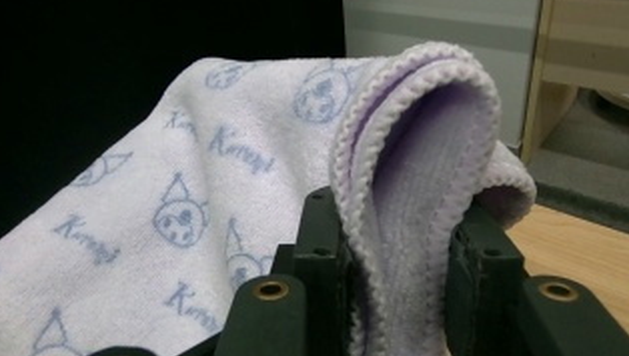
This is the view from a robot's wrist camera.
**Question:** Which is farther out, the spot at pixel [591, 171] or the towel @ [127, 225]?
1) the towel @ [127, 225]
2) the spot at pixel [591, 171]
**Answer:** 2

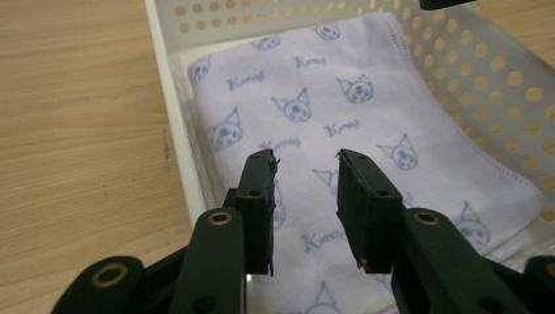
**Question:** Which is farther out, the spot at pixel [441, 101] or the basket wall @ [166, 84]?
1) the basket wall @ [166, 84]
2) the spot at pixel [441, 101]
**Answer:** 2

